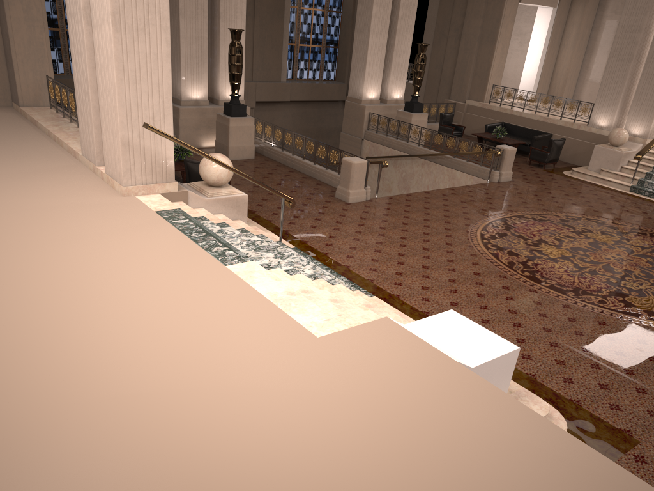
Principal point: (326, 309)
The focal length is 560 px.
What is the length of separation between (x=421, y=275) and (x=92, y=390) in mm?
5597

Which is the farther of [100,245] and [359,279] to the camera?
[359,279]

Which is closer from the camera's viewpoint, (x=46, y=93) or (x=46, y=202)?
(x=46, y=202)

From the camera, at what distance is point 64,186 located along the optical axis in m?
7.37

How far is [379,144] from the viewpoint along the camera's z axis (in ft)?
54.9

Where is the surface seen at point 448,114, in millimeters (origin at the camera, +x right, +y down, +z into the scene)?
(3879, -6276, 18033)

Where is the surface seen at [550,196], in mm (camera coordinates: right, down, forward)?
(5224, -2655, 13169)

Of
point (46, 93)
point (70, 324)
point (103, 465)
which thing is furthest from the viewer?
point (46, 93)

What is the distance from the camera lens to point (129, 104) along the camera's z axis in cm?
680

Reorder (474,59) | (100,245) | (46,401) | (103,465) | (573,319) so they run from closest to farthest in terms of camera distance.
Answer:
1. (103,465)
2. (46,401)
3. (100,245)
4. (573,319)
5. (474,59)

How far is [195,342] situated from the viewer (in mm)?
4311

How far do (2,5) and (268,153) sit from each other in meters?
6.02

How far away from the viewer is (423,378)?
4.18m

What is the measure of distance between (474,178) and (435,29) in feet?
29.4

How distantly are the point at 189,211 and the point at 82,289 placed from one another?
8.95ft

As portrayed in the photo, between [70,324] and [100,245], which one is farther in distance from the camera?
[100,245]

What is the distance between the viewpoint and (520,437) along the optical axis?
12.0 feet

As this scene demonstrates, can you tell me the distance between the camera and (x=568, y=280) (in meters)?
8.73

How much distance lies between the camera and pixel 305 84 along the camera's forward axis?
75.3 feet

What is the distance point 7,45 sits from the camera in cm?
1079

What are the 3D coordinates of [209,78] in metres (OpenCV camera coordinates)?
(-3.00, -5.92, 14.41)

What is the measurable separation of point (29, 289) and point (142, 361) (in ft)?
5.08

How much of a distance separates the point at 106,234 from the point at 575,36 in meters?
21.1
